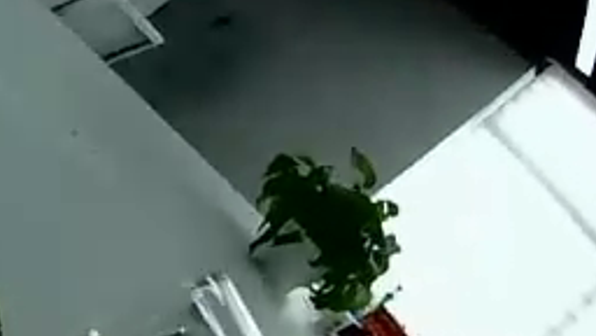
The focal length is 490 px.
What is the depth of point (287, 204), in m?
1.040
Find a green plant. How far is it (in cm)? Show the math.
Position in the image: (327, 215)
Endpoints: (320, 164), (328, 308)
Size in the image = sqrt((328 - 320)**2 + (308 - 164)**2) = 144 px
Actual size ~ 32.6 cm
Distance = focal length * actual size / size in the image = 490 * 32.6 / 144 = 110.9 cm
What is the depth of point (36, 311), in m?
0.270
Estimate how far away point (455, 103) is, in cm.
261.2
